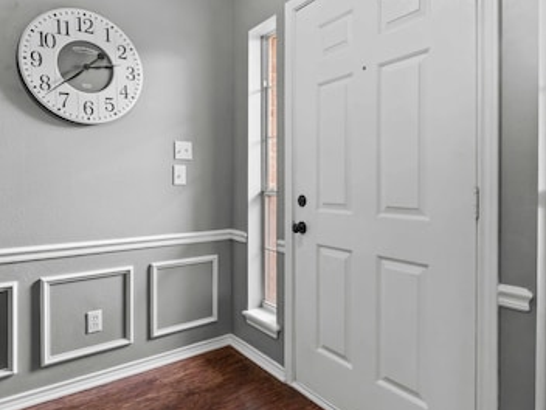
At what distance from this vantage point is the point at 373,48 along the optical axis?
1618mm

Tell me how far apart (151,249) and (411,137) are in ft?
5.23

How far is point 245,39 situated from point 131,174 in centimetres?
113

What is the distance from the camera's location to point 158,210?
7.59 feet

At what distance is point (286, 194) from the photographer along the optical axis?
2099 mm

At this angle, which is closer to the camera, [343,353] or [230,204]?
[343,353]

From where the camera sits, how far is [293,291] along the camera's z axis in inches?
82.4

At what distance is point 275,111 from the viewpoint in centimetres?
240

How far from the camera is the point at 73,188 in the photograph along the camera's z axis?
79.2 inches

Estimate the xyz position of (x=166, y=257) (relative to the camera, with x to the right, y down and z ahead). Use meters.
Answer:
(-0.67, 0.32, 2.35)

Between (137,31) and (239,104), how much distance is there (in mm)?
747

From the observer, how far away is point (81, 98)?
1985 mm

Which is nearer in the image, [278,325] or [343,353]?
[343,353]

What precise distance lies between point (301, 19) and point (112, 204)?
1.44 meters

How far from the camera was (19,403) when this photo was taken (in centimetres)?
186

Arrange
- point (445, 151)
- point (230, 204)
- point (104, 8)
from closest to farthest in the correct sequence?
point (445, 151), point (104, 8), point (230, 204)

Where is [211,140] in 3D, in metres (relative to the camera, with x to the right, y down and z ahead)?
(-0.41, -0.43, 2.51)

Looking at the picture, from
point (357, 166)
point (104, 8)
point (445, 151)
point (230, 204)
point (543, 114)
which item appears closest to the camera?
point (543, 114)

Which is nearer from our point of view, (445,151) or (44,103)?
(445,151)

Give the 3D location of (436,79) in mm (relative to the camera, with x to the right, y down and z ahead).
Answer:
(589, -454, 1405)

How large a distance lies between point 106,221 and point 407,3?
1814 mm

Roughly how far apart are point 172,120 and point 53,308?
125cm

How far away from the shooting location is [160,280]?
233cm
